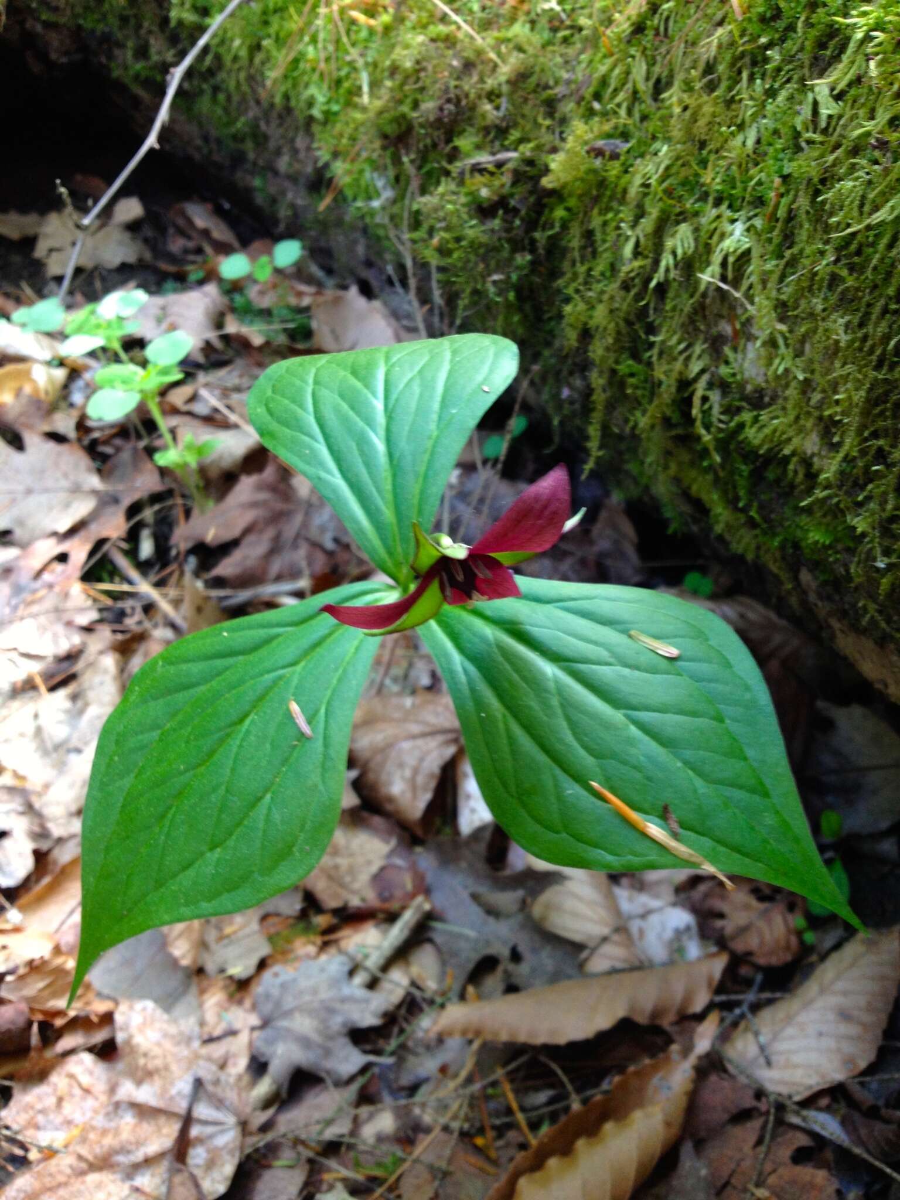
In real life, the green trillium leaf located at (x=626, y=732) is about 12.9 cm long.
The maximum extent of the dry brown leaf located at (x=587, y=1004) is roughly 9.1 cm.
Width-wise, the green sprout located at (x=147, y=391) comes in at 4.2 cm.
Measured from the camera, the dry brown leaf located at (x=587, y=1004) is 28.0 cm away.
